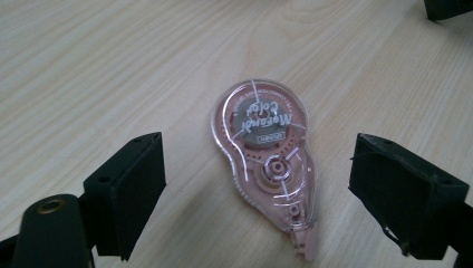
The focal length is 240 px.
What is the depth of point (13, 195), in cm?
11.9
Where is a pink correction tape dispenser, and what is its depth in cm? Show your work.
Location: (260, 118)
Edges: (234, 177), (312, 165)
Span in the image = sqrt((312 - 234)^2 + (177 - 165)^2) = 79 px
Real span ≈ 3.8 cm
Depth = focal length * real span / span in the image = 240 * 3.8 / 79 = 11.5 cm
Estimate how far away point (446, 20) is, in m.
0.190
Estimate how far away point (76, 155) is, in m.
0.129
